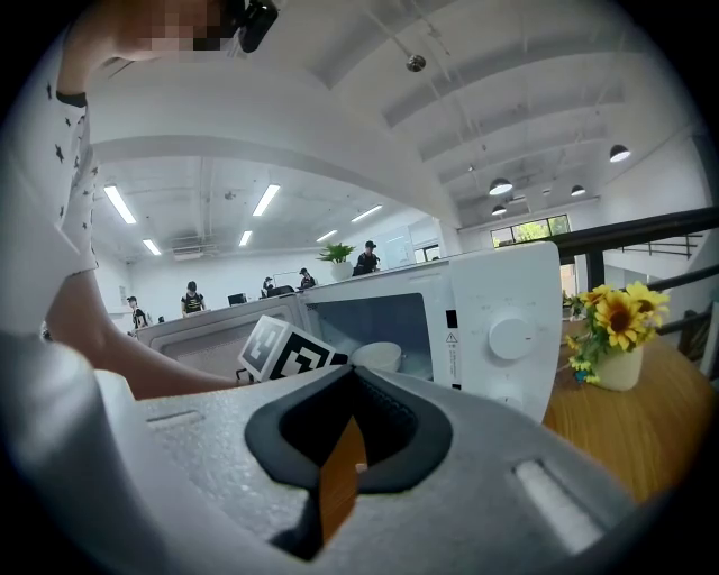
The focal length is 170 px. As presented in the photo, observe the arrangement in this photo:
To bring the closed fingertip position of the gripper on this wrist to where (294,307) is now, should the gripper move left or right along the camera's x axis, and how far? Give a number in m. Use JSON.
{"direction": "left", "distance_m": 0.139}

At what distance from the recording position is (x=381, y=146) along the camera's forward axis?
216.4 cm

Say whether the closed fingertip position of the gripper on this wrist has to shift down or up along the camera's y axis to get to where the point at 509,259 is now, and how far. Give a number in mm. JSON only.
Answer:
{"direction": "up", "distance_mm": 74}

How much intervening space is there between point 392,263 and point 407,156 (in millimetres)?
2850

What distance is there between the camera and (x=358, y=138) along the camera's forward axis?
181.5 cm

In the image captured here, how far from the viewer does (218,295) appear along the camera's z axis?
153.42 inches

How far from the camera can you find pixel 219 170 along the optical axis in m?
2.13

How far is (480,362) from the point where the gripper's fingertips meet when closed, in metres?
0.13

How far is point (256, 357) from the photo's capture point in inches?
6.19

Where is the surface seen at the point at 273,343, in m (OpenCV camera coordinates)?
(-0.085, 0.059, 0.155)

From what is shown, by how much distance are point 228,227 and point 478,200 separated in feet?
24.49

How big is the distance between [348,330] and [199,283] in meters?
5.30

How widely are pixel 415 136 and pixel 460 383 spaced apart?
13.384 ft

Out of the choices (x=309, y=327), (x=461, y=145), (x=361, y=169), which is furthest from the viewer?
(x=461, y=145)

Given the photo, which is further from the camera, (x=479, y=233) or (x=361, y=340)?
(x=479, y=233)

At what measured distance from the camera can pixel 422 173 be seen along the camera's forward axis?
10.391 feet

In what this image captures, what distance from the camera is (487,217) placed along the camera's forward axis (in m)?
4.35

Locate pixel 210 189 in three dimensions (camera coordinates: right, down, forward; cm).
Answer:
(-287.2, -186.5, 242.6)

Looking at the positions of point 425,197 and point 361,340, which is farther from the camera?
point 425,197

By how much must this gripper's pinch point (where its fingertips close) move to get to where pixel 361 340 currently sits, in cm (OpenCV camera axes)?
(1.7, 12.6, 42.0)

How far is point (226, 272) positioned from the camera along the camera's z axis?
4.11 metres

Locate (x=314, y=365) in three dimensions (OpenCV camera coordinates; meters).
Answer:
(-0.046, 0.084, 0.164)

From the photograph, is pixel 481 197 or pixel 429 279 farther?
pixel 481 197

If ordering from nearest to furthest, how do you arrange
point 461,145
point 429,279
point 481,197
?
point 429,279
point 461,145
point 481,197

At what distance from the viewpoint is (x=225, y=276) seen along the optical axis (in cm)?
407.3

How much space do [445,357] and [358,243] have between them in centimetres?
528.6

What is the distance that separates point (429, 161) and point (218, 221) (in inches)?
211.79
